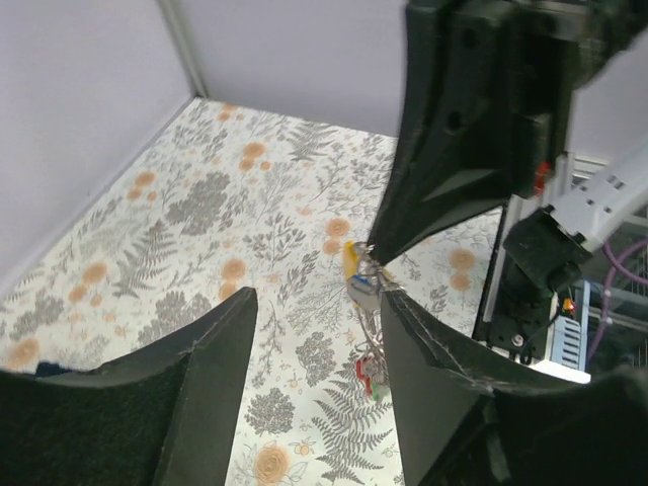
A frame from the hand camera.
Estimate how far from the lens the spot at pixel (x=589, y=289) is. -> 0.556 m
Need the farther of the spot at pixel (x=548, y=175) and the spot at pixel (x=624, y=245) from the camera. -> the spot at pixel (x=624, y=245)
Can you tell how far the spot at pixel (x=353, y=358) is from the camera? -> 0.527 m
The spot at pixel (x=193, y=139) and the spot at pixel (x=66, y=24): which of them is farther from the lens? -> the spot at pixel (x=193, y=139)
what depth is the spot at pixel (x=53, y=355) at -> 0.569 m
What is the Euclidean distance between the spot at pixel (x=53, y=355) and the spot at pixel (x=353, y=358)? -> 0.439 m
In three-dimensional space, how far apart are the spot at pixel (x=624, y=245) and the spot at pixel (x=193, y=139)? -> 0.805 m
